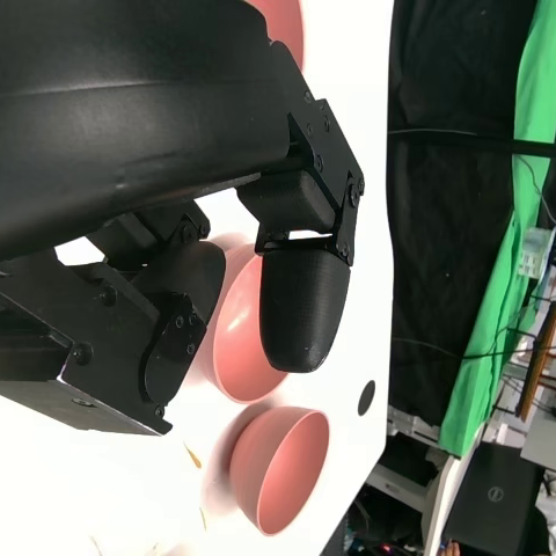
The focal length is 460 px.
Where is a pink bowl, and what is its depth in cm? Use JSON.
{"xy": [277, 485], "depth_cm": 46.7}
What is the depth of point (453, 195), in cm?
88.9
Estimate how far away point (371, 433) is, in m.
0.767
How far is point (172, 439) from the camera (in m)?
0.355
